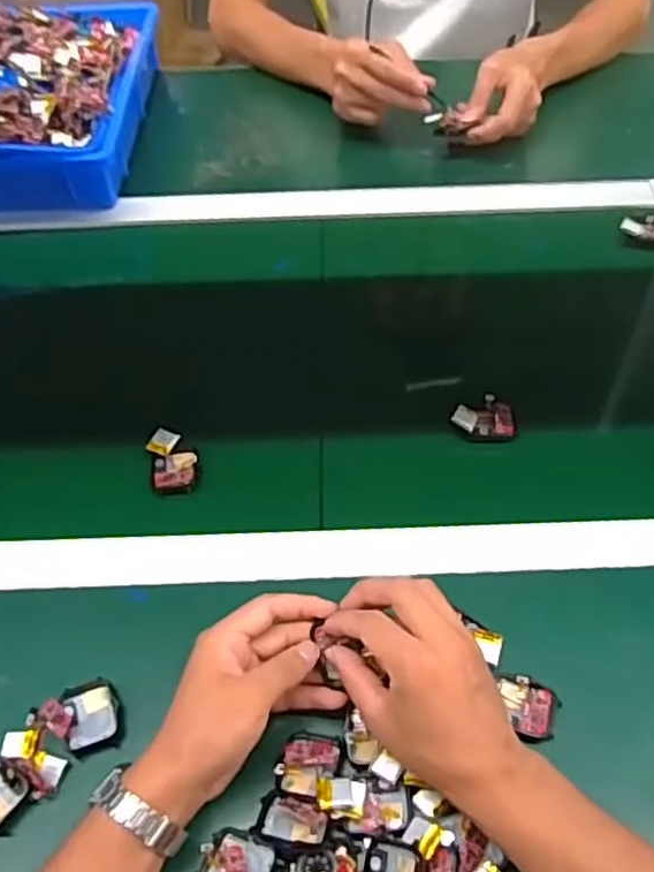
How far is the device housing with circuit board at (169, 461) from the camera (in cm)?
60.1
